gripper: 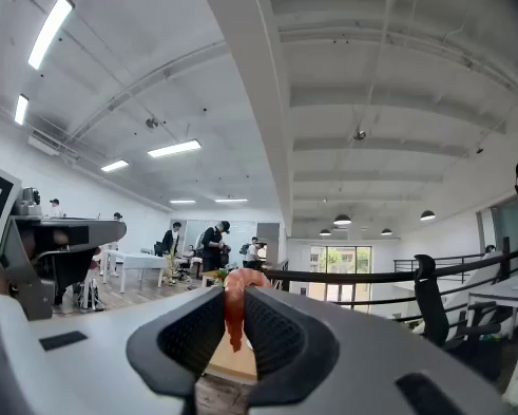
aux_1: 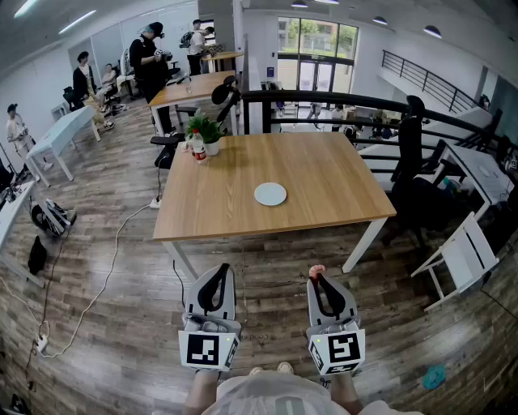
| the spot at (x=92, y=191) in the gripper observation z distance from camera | 3.73 m |
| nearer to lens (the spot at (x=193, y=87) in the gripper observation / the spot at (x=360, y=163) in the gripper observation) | The spot at (x=193, y=87) in the gripper observation |
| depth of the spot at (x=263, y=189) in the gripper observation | 6.73 m |
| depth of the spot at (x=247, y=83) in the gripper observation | 0.90 m |
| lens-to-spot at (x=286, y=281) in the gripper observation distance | 1.41 m |
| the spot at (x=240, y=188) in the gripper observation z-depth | 6.71 m |
